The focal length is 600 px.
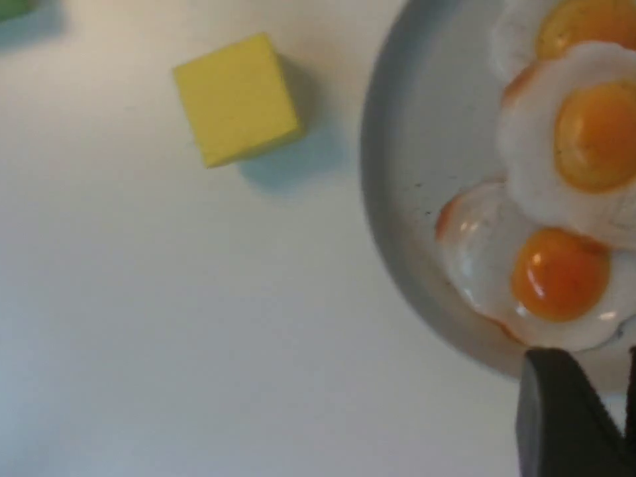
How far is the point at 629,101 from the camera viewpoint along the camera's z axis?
217 millimetres

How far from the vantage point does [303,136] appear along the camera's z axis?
9.76 inches

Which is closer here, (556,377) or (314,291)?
(556,377)

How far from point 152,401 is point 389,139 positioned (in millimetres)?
148

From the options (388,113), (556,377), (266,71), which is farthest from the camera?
(388,113)

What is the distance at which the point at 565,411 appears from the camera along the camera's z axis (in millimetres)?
88

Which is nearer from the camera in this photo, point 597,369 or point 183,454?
point 597,369

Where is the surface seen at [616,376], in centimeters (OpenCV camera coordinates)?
(11.8, 5.5, 23.1)

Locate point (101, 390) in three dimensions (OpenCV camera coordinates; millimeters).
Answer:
(-90, 64, 259)

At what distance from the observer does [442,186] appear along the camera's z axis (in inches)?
9.54

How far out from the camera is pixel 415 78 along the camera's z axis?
0.784 ft

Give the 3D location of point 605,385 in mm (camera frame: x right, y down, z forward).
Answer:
(113, 58, 231)

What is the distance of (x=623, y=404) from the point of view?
0.243 meters

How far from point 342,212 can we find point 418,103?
2.11 inches

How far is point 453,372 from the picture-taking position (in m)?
0.250

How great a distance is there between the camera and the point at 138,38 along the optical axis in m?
0.251

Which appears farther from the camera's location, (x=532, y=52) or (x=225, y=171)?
(x=225, y=171)

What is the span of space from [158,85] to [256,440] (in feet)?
0.503

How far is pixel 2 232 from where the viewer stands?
10.17 inches

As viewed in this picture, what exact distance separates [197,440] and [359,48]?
0.177m

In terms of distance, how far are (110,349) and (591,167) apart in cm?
20.6

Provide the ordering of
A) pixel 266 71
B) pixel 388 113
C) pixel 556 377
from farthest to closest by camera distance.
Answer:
pixel 388 113 → pixel 266 71 → pixel 556 377

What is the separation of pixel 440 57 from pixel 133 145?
0.425 feet
